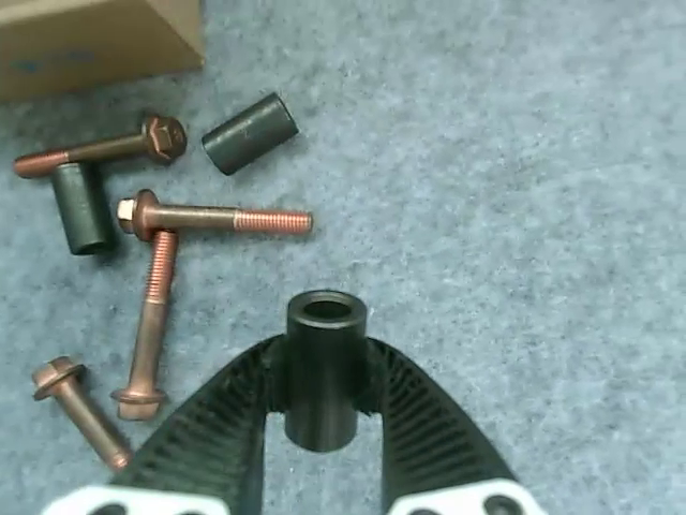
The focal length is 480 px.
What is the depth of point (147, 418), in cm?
18.7
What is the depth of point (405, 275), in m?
0.19
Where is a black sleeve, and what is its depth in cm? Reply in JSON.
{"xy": [324, 376], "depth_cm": 10.7}
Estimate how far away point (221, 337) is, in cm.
19.6
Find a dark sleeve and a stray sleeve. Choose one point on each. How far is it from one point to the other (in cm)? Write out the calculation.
Dark sleeve: at (85, 207), depth ≈ 19.1 cm
Stray sleeve: at (249, 133), depth ≈ 18.3 cm
Difference in the image plane ≈ 7.2 cm
Depth difference = 19.1 - 18.3 = 0.8 cm
Straight-line distance = sqrt(difference in the image plane^2 + depth difference^2) = sqrt(7.2^2 + 0.8^2) = 7.2 cm
